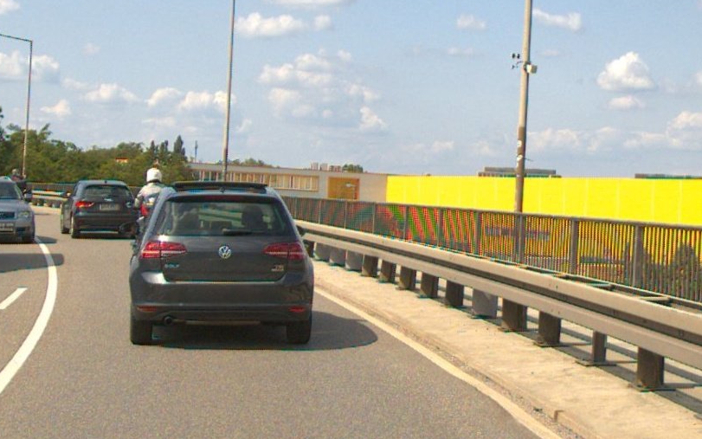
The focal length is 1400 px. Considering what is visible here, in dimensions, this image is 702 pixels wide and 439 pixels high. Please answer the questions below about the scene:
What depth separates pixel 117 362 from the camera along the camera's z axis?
11752mm

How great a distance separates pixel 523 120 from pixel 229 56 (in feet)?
85.8

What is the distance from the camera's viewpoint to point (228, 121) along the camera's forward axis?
48987 millimetres

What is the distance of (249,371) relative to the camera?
11332 millimetres

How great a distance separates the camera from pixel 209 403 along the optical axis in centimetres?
965

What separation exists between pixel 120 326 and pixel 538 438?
7.30 m

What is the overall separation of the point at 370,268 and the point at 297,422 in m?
12.9

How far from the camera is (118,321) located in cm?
1514

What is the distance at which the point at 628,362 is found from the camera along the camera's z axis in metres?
11.1

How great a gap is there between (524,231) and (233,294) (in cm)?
1137

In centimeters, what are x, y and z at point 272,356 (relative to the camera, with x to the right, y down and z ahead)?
(-69, 114, 1228)

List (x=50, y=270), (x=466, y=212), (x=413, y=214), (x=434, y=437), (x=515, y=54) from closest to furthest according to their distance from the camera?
(x=434, y=437), (x=50, y=270), (x=515, y=54), (x=466, y=212), (x=413, y=214)

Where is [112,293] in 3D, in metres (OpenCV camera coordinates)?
(-3.18, 0.93, 18.66)

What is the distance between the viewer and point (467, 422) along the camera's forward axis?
889 centimetres

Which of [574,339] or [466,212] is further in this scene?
[466,212]

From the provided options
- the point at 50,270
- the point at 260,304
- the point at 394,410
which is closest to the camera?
the point at 394,410

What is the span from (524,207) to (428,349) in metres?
11.8

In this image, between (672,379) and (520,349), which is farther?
(520,349)

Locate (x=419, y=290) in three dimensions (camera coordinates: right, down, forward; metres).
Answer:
(0.90, 0.89, 18.49)

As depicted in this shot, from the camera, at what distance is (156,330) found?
1244cm

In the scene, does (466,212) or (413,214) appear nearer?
(466,212)

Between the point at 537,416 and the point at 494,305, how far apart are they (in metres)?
5.94

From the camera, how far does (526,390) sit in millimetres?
10149
